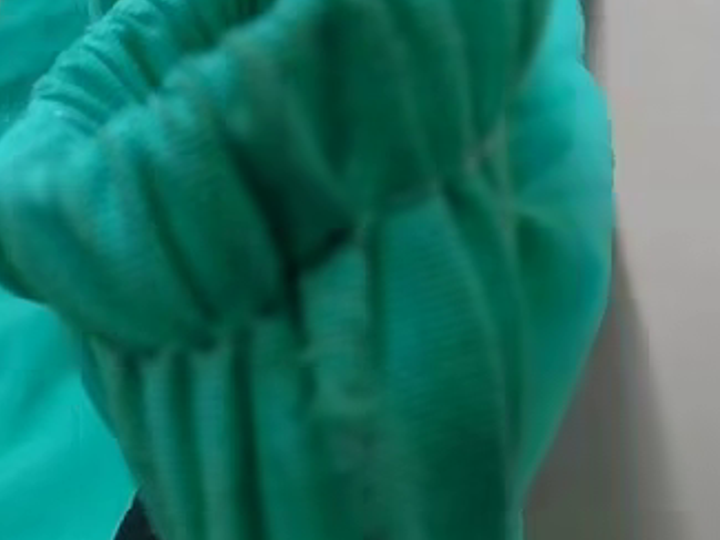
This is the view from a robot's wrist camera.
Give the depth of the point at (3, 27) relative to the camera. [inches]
10.5 in
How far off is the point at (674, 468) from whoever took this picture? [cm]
20.8 cm
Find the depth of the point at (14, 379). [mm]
209 mm
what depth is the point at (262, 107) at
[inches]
3.7 in
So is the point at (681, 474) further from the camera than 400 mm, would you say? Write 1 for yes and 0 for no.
0
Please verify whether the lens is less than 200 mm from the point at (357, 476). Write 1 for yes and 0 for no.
1
